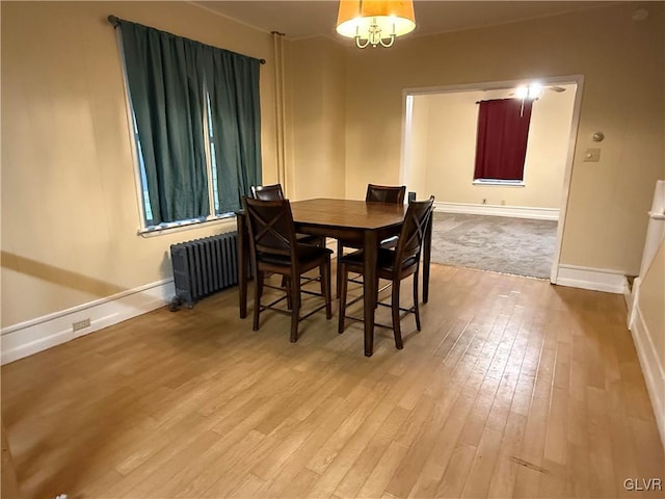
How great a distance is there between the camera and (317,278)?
3.69 metres

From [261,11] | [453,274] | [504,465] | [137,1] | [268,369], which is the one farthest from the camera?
[453,274]

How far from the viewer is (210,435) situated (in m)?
1.84

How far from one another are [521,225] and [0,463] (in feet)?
24.3

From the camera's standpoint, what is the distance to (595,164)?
3.61 meters

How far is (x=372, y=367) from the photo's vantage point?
242 centimetres

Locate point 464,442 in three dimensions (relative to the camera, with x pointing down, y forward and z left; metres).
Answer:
(0.89, 1.80, -0.61)

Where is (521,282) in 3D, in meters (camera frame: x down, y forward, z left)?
(0.34, 4.01, -1.95)

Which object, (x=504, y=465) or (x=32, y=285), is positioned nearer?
(x=504, y=465)

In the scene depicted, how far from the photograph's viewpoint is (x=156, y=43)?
118 inches

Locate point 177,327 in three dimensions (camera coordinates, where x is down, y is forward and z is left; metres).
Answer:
(0.60, 2.96, 1.19)

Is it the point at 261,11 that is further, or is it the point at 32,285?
the point at 261,11

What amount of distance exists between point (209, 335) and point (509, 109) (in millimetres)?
7136

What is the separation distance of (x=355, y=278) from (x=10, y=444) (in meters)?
2.95

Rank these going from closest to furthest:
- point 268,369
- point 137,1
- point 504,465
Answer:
point 504,465 → point 268,369 → point 137,1

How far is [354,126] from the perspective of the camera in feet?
16.0

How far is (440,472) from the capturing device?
5.34 feet

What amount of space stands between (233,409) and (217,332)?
95cm

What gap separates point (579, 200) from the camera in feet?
12.3

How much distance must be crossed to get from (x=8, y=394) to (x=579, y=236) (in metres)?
4.63

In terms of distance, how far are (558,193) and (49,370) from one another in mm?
8055

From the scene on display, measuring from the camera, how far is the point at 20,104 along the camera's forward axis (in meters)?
2.35

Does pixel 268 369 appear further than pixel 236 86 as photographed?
No
